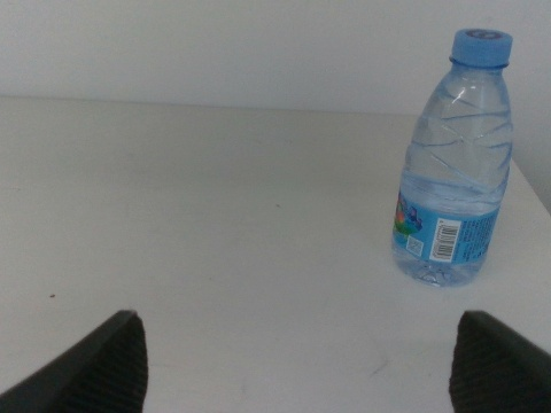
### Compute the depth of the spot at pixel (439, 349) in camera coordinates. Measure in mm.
315

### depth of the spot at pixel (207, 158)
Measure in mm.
515

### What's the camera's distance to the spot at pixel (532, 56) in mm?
578

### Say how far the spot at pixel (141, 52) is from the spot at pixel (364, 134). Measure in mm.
274

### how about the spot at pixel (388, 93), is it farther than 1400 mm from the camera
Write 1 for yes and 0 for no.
0

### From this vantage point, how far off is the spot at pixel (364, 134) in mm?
578

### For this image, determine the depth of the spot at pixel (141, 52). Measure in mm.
605

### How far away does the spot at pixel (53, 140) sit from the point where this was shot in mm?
537

